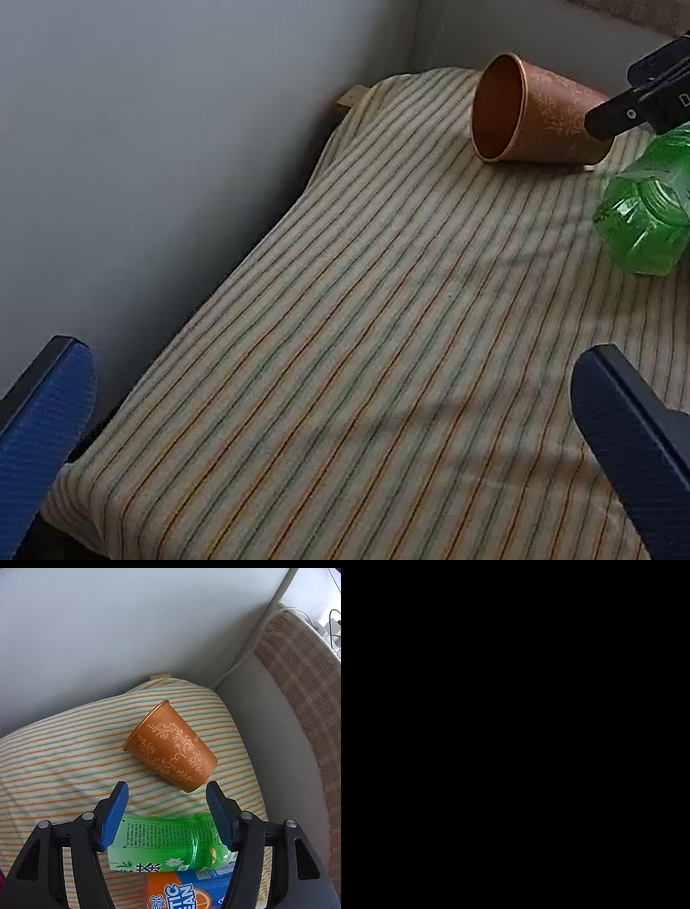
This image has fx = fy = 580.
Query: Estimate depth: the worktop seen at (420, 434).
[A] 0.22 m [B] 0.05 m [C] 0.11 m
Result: [A] 0.22 m
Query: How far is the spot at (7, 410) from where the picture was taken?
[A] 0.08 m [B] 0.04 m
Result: [A] 0.08 m
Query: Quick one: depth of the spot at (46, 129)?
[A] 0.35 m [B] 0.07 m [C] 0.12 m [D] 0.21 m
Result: [D] 0.21 m
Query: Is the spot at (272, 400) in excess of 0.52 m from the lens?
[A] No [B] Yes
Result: [A] No
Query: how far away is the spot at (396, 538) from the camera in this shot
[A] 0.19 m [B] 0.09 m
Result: [A] 0.19 m
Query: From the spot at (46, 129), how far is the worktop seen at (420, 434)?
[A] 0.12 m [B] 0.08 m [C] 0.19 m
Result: [C] 0.19 m
